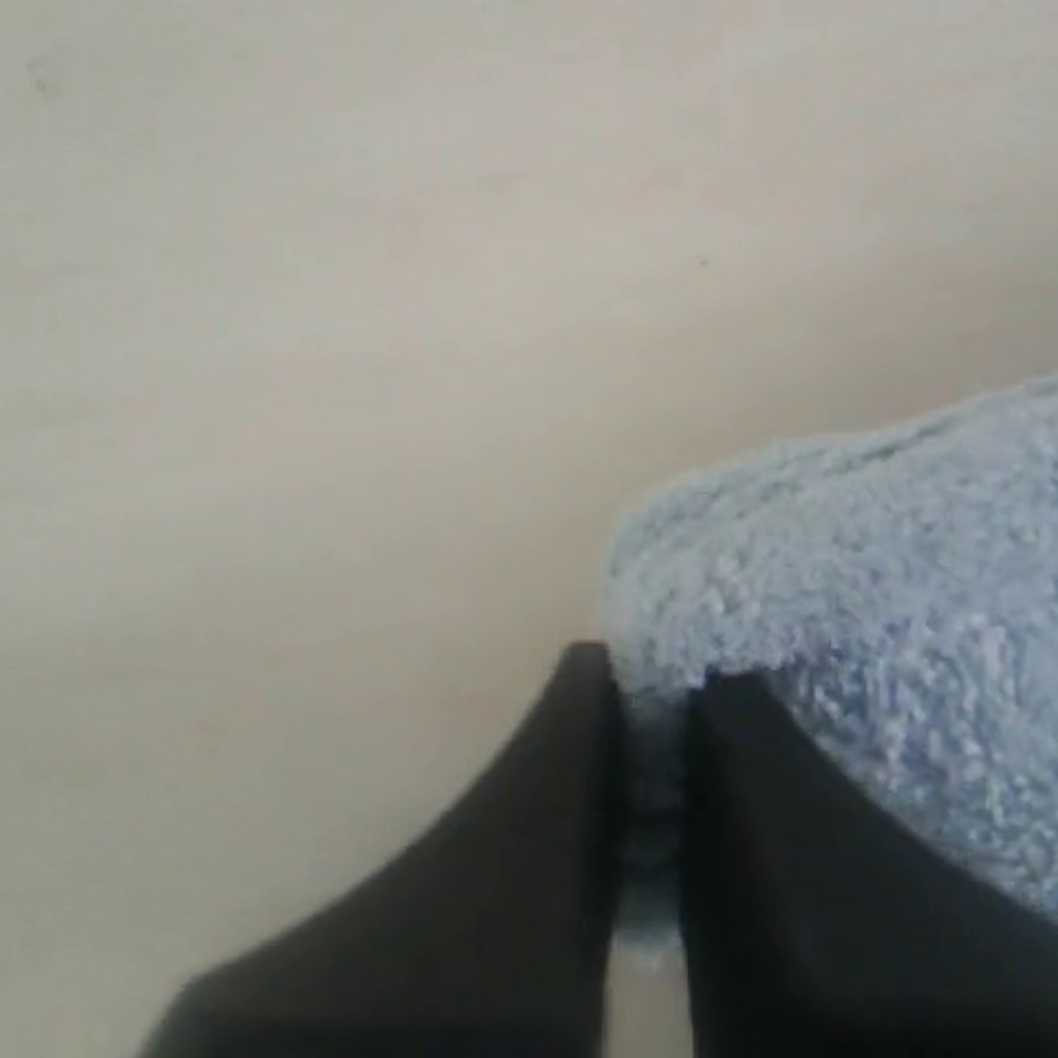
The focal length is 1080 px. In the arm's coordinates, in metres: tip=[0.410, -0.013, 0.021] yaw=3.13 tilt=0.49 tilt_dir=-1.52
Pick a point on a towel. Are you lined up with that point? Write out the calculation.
Towel: at (1052, 607)
Going straight down, the gripper lands at: (669, 732)
Offset right in the picture: about 0.050 m
Offset up in the picture: about 0.019 m
Picture right, in the arm's axes = (cos(yaw), sin(yaw)) = (cos(3.13), sin(3.13)) = (-1.000, 0.012)
Picture up, in the arm's axes = (-sin(yaw), cos(yaw)) = (-0.012, -1.000)
Move = offset right * picture right + offset up * picture up = 0.050 * (-1.000, 0.012) + 0.019 * (-0.012, -1.000) = (-0.050, -0.018) m
Target = tip + move = (0.410, -0.013) + (-0.050, -0.018) = (0.360, -0.031) m
Distance to move = sqrt((-0.050)^2 + (-0.018)^2) = 0.053 m
Lined up (within 0.02 m)? 0.053 >= 0.02, so no
